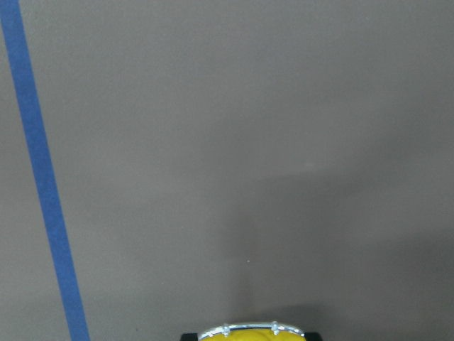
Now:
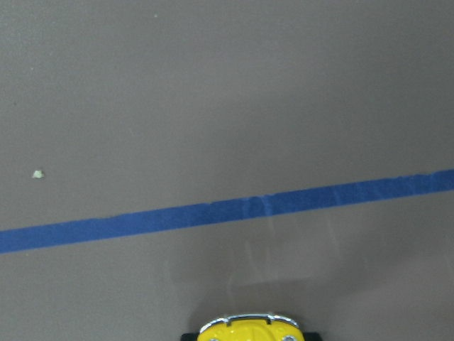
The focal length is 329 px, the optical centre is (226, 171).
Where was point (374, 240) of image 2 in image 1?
out of view
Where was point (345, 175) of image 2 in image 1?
out of view
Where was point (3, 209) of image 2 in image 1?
out of view
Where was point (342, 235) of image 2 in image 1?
out of view
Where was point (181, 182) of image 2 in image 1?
out of view
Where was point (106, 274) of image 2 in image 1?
out of view
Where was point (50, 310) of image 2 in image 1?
out of view
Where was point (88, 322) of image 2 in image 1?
out of view
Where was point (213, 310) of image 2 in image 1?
out of view
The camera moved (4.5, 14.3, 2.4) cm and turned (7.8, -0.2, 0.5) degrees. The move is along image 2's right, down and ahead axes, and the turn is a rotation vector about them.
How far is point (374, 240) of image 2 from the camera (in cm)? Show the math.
Match in image 1: out of view, so can't triangulate
Depth by eye ≈ 15.8 cm
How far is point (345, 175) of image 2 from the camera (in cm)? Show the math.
Match in image 1: out of view, so can't triangulate
Depth by eye ≈ 15.7 cm
